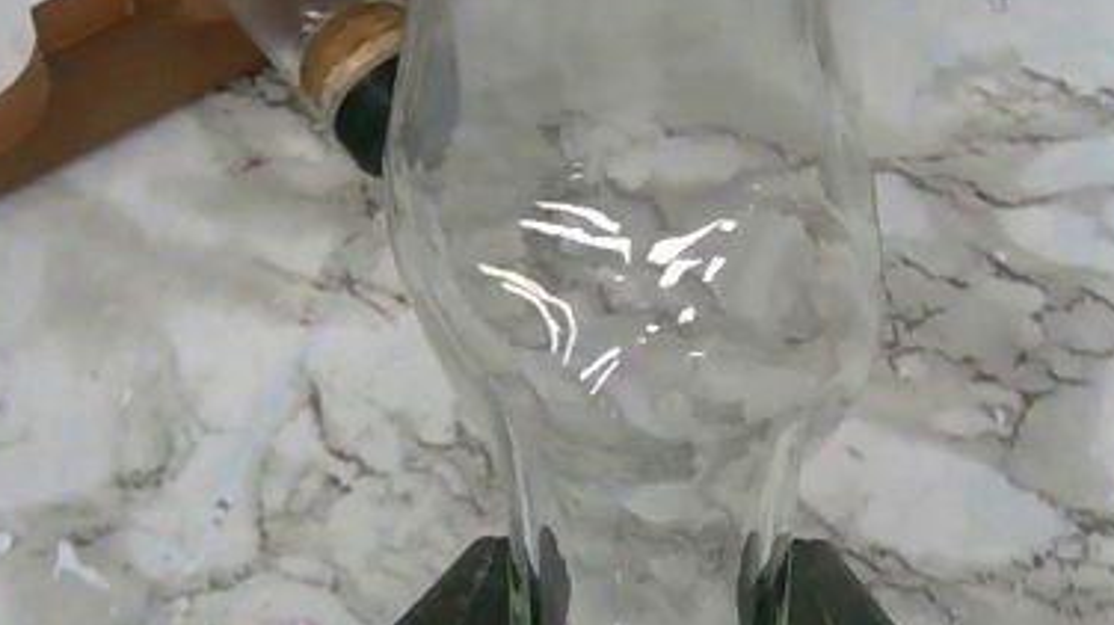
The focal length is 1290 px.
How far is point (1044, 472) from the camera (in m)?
0.277
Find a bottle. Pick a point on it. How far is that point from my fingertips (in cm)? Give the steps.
Where the fingertips would meet: at (664, 565), depth ≈ 14.9 cm
Bottle: at (626, 158), depth ≈ 13.8 cm
Ahead = object depth - fingertip depth = 13.8 - 14.9 = -1.1 cm
Right of the fingertips ≈ -0.4 cm
Down from the fingertips ≈ -4.5 cm
Straight-line distance = sqrt(ahead^2 + right^2 + down^2) = sqrt((-1.1)^2 + (-0.4)^2 + (-4.5)^2) = 4.6 cm
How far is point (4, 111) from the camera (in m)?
0.314
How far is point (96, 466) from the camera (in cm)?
32.4
